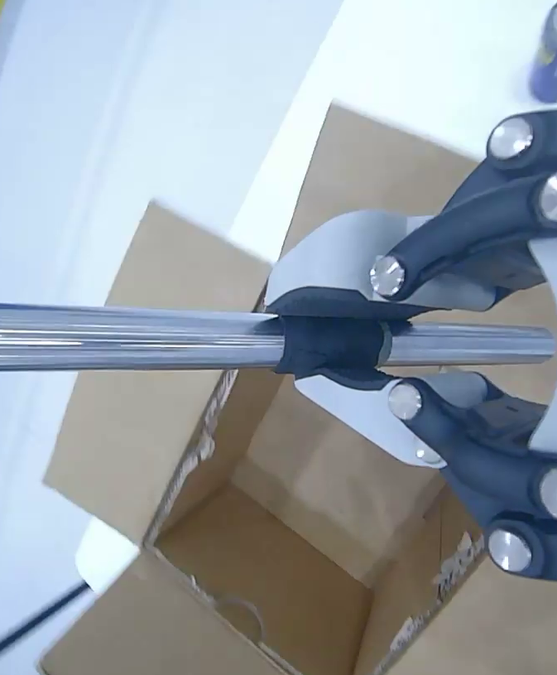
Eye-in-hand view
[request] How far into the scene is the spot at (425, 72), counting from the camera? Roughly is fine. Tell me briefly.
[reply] Looks like 40 cm.
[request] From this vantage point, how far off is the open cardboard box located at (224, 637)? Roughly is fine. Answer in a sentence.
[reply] I'd estimate 35 cm.
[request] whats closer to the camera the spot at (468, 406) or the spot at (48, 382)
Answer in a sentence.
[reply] The spot at (468, 406) sits closer.
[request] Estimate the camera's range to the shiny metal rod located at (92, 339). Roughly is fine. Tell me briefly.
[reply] Estimated at 10 cm.
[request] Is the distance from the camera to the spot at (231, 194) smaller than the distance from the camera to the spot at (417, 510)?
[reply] no
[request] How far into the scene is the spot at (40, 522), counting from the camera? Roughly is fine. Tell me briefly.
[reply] 163 cm, roughly.
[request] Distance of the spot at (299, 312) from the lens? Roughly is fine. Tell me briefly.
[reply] Approximately 12 cm.
